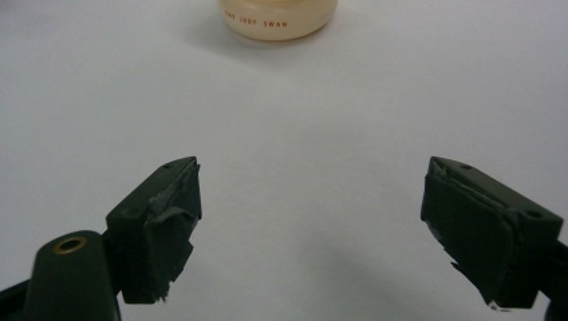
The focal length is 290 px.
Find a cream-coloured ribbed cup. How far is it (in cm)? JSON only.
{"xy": [263, 19], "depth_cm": 21.7}
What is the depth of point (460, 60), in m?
0.22
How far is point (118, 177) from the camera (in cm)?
17.4
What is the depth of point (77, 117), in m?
0.20
